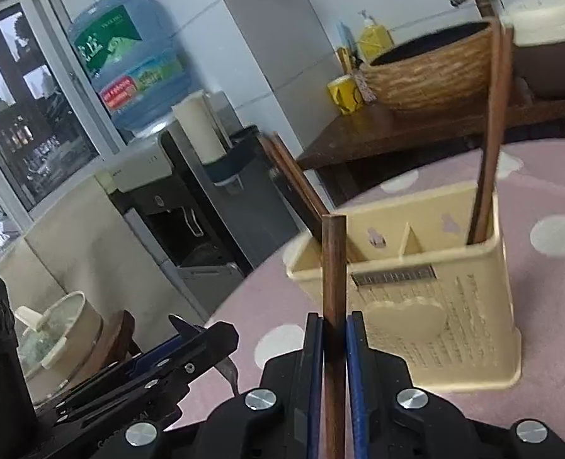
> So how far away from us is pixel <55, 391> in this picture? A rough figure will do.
It's about 24 inches away.
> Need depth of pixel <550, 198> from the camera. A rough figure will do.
Maybe 15 inches.
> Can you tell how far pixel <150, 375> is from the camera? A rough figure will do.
It's roughly 6 inches from the lens.
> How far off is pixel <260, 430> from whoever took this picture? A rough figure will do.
About 3 inches from the camera.
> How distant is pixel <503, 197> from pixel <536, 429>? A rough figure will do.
Around 18 inches, point to point.
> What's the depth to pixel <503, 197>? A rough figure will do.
Estimated at 18 inches.
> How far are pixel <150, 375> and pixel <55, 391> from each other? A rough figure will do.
About 25 inches, straight-line.
